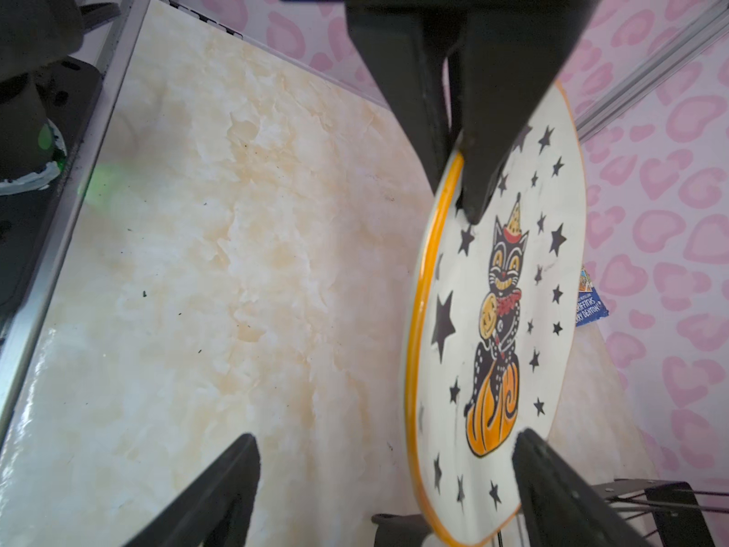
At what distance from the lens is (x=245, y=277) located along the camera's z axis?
0.27 metres

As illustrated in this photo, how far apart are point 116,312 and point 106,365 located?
3.3 centimetres

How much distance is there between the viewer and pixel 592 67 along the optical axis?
1.713 feet

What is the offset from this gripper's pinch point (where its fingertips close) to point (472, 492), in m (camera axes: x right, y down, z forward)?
(0.041, 0.037, 0.035)

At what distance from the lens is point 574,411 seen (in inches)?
15.69

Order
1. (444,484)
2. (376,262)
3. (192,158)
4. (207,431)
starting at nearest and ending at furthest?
1. (444,484)
2. (207,431)
3. (192,158)
4. (376,262)

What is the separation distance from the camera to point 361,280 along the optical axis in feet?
1.05

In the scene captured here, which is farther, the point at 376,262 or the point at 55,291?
the point at 376,262

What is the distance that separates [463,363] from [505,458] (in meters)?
0.07

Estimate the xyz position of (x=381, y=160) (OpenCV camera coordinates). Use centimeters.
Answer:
(2.4, -14.1, 41.0)

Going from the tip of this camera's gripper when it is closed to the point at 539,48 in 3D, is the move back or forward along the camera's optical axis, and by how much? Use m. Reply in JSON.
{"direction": "back", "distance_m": 0.037}

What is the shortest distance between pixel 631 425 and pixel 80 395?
660 mm

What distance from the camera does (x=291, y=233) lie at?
0.987 feet

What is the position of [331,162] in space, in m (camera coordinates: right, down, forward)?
(-0.037, -0.122, 0.363)

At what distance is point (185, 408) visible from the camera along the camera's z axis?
0.21 m

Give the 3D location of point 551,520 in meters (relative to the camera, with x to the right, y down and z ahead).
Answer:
(0.044, 0.054, 0.069)

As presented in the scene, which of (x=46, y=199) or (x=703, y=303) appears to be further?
(x=703, y=303)

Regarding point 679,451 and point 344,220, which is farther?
point 679,451

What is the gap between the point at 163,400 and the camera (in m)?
0.21

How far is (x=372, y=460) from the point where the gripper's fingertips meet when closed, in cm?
18.3

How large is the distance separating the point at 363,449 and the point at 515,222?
202 millimetres

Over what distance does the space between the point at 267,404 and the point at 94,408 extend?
0.323 feet

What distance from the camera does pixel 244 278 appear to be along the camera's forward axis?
26.4cm

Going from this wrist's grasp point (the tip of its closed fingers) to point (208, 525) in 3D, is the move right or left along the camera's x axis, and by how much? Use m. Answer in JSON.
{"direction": "left", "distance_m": 0.041}

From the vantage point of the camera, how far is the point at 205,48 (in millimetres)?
340

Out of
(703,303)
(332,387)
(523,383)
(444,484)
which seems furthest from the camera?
(703,303)
